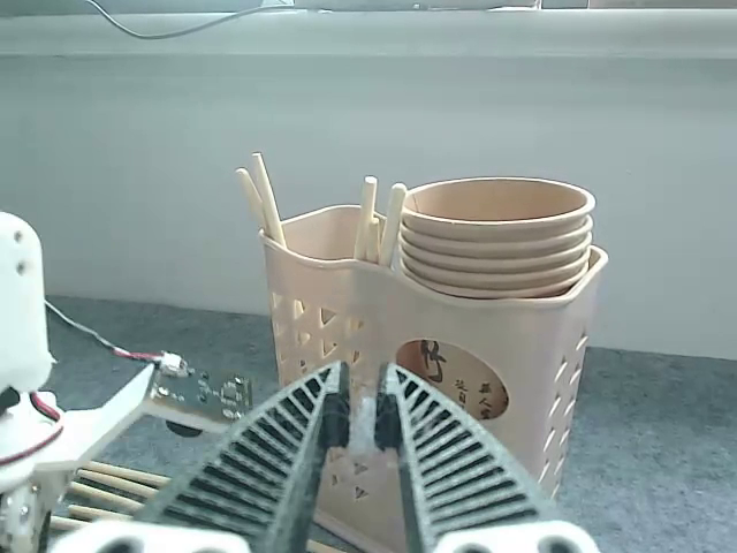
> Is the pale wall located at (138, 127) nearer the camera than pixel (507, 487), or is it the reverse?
pixel (507, 487)
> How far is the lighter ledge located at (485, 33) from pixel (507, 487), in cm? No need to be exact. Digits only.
37
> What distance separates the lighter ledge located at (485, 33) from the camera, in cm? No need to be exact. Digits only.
38
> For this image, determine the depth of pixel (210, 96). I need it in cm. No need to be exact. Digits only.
47
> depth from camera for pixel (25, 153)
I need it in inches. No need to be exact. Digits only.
21
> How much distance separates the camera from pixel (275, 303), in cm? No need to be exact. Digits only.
25
